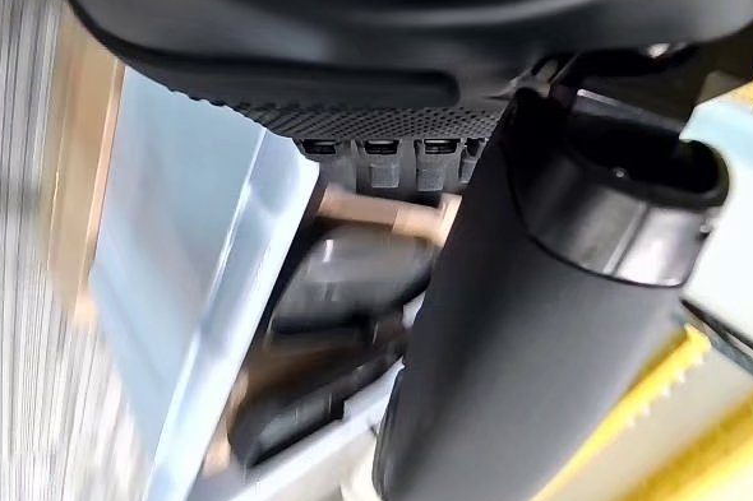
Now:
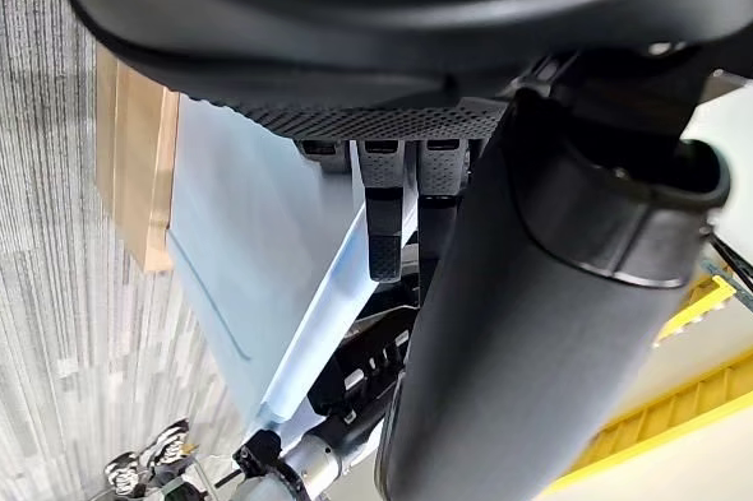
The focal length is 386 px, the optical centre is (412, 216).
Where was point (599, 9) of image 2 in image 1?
on the gripper
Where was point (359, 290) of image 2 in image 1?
[284, 233]
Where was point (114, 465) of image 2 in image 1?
out of view
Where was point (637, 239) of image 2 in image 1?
on the gripper
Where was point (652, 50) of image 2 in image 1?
on the gripper
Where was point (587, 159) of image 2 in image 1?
on the gripper
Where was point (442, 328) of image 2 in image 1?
on the gripper
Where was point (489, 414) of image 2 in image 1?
on the gripper
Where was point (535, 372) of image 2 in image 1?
on the gripper
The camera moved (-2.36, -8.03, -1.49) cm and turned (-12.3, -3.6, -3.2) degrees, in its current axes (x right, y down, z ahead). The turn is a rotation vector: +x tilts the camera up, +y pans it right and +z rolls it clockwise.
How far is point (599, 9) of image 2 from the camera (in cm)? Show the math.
Match in image 1: it moves with the camera, so can't triangulate
Depth by eye ≈ 4.0 cm
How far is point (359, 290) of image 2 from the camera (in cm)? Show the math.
Match in image 1: (284, 233)
Lens distortion: small
Without the rotation = (284, 233) rotated by (12.3, 3.6, 3.2) degrees = (310, 143)
Shift in y = 143 − 290 = -147 px
Pixels from centre = 143 − 216 = -73 px
Depth = (focal length × move down − pixels from centre × move ahead) / shift = (386 × (-8.03) − (-73) × (-1.49)) / (-147) = (-3099.58 − 108.77) / (-147) = -3208.35 / (-147) = 21.8 cm
